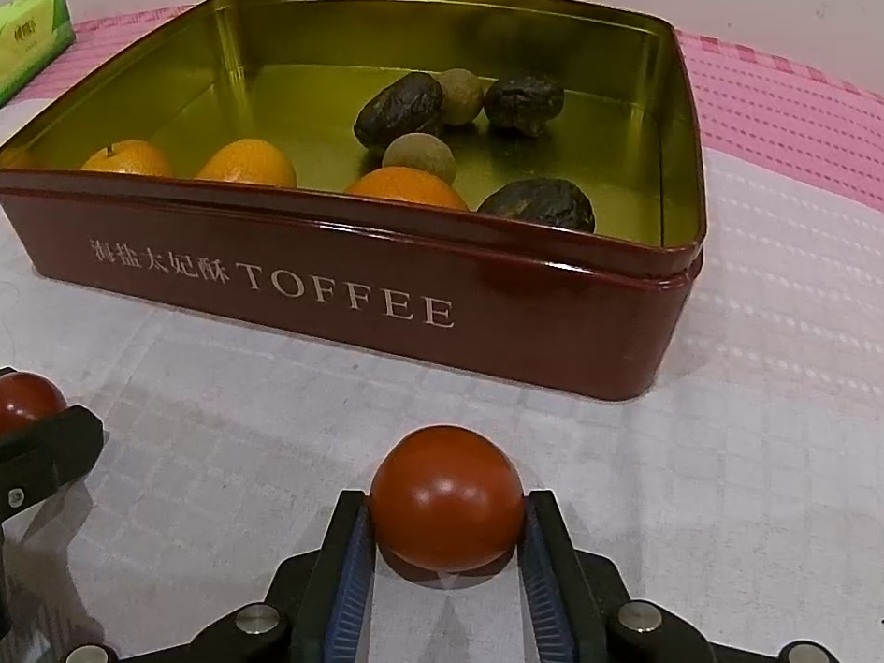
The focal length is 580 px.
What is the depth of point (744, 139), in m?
0.237
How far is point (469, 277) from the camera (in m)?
0.127
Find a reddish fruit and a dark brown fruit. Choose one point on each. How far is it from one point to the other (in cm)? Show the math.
Reddish fruit: pixel (444, 493), depth ≈ 10.5 cm
Dark brown fruit: pixel (408, 104), depth ≈ 19.5 cm
Offset in the image plane ≈ 11.9 cm
Depth offset = 19.5 − 10.5 = 9.0 cm
Distance = √(offset in the image plane² + depth offset²) = √(11.9² + 9.0²) = 14.9 cm
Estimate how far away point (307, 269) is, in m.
0.138
